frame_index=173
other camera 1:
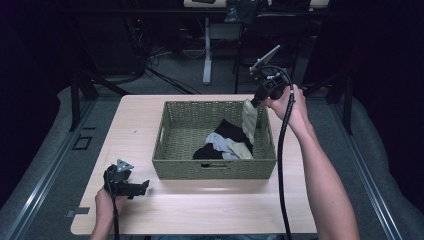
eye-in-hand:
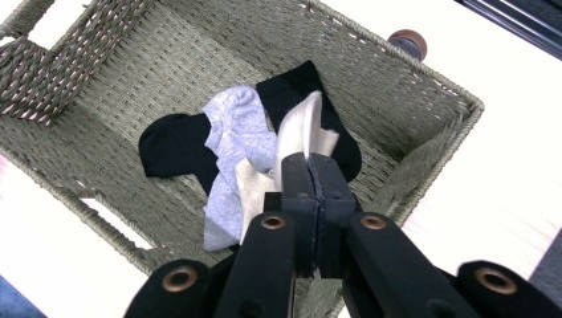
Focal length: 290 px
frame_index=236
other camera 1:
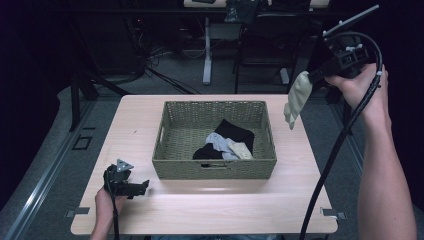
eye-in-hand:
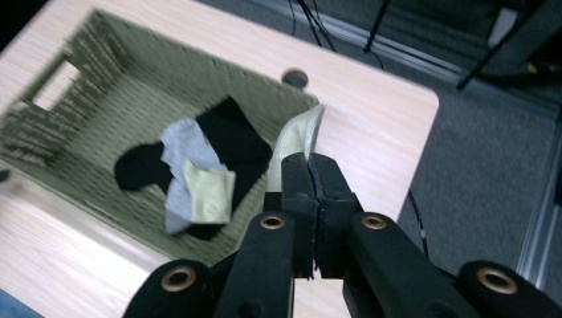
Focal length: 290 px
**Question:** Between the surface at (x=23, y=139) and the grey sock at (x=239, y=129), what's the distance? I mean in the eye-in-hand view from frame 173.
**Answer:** 8.3 inches

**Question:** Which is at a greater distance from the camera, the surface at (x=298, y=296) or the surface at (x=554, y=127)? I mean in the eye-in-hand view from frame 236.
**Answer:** The surface at (x=554, y=127)

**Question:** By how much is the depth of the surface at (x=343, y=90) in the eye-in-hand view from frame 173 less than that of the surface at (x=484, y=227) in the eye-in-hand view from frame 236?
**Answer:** 26.8 inches

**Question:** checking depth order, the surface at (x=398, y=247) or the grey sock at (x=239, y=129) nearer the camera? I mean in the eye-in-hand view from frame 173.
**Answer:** The surface at (x=398, y=247)

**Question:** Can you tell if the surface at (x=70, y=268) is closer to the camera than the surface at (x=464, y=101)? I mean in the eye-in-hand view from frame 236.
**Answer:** Yep

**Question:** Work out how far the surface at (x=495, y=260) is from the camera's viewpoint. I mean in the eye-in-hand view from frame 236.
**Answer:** 38.9 inches

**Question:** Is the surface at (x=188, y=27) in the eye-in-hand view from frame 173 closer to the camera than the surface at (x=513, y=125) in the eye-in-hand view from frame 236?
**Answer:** Yep

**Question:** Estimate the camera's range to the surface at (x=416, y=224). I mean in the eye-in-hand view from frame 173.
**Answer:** 12.8 inches

